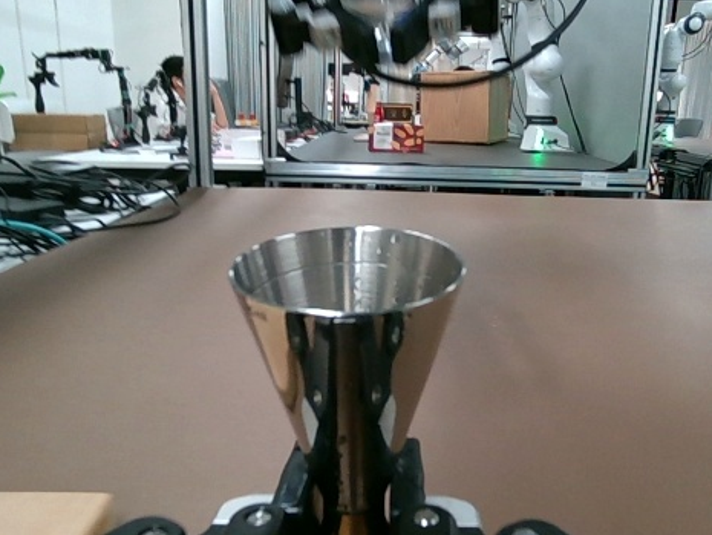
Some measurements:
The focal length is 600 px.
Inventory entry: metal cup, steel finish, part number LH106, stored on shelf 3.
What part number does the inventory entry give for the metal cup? The part number is LH106.
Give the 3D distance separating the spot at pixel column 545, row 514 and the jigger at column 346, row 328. ~0.221 metres
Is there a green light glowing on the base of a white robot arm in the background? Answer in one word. Yes
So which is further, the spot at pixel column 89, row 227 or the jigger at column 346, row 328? The spot at pixel column 89, row 227 sits farther back.
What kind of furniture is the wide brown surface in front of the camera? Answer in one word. Table
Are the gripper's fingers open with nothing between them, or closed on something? The gripper is closed on a shiny metal cup.
